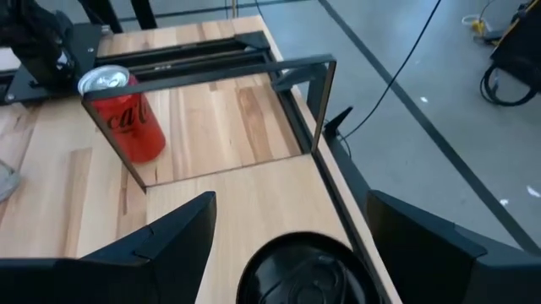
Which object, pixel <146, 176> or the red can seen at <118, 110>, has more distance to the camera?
pixel <146, 176>

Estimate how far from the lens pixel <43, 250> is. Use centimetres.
31.3

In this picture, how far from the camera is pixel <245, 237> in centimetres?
27.9

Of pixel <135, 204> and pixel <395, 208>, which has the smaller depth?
pixel <395, 208>

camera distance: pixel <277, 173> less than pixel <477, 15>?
Yes

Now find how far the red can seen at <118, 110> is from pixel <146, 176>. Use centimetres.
10.7

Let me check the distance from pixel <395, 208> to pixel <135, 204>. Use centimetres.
33.9

